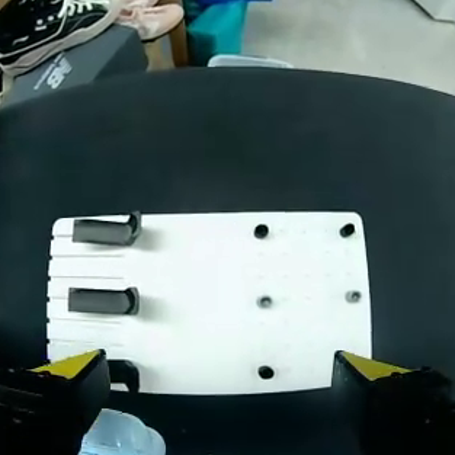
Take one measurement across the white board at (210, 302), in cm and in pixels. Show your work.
Physical size: about 15.6 cm
Endpoints: (210, 214), (210, 393)
Size in the image = 393 - 214 = 179 px
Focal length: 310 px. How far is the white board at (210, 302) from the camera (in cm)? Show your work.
Depth = focal length * physical size / size in the image = 310 * 15.6 / 179 = 27.0 cm
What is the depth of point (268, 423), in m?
0.236
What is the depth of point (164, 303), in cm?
25.4
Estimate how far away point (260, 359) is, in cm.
24.3
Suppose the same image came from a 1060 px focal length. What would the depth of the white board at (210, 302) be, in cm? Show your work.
Depth = focal length * physical size / size in the image = 1060 * 15.6 / 179 = 92.4 cm
